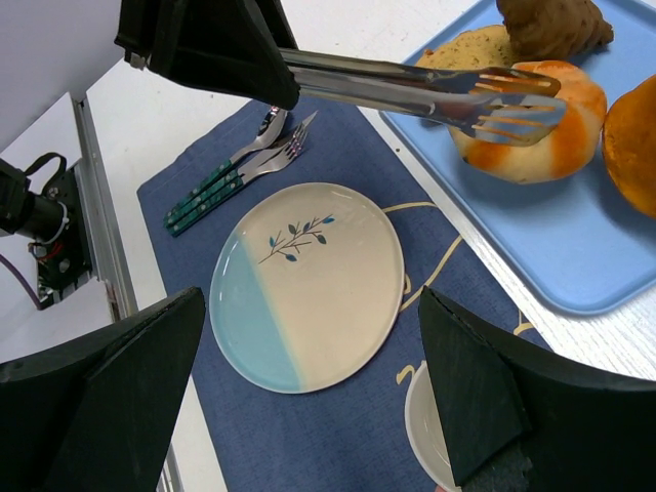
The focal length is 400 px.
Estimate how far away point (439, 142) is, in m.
0.387
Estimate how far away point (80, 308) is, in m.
0.527
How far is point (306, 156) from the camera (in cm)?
44.9
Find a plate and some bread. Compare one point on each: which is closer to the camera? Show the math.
Plate: at (305, 292), depth: about 38.8 cm
Bread: at (627, 137), depth: about 25.4 cm
Compare the depths: 25.4 < 38.8
Closer to the camera: bread
